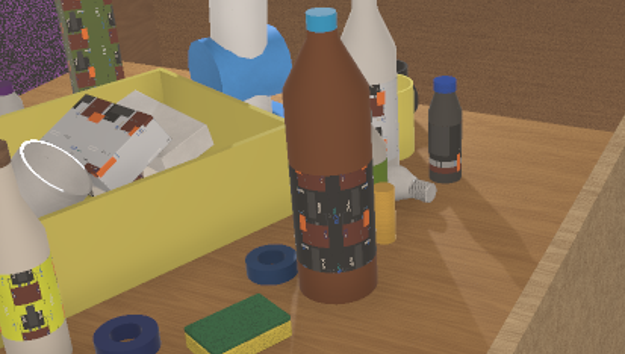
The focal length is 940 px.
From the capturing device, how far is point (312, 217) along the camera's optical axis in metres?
0.979

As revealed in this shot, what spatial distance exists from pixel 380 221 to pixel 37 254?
39.1cm

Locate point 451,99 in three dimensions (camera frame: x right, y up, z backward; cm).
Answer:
(18.0, 10.1, -121.2)

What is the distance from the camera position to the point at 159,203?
3.512 feet

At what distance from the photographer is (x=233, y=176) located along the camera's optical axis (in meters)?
1.128

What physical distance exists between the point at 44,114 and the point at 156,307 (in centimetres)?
36.9

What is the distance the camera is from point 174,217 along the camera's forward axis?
109.0 centimetres

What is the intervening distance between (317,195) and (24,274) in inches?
11.18

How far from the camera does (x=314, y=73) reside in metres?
0.920

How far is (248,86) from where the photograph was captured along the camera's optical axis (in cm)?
135.1

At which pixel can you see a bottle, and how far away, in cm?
(445,132), 122.4 cm

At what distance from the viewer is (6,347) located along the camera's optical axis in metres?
0.951

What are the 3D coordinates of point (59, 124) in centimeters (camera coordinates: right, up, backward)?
(-30.1, 6.2, -117.5)

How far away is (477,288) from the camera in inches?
40.42
